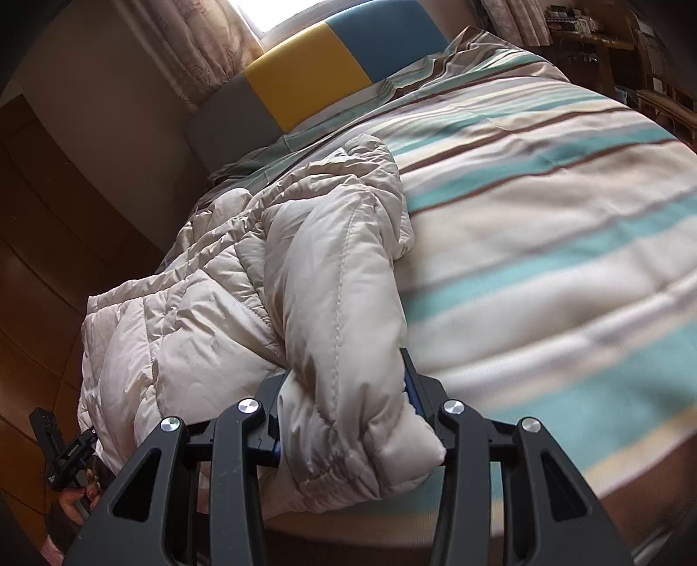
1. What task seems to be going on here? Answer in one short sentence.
A puffer jacket is being handled or folded on a bed using grippers.
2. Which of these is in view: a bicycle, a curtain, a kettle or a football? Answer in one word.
Curtain
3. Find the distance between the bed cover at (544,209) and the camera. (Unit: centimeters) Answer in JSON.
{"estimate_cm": 13.7}
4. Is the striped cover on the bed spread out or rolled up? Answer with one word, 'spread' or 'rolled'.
Spread
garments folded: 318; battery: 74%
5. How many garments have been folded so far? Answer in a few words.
318 garments
